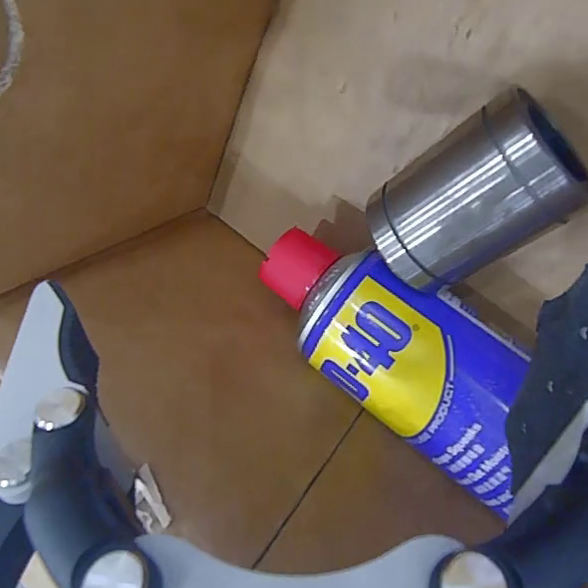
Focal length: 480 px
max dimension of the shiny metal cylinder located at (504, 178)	8 cm
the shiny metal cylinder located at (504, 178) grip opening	5 cm
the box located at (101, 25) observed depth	16 cm
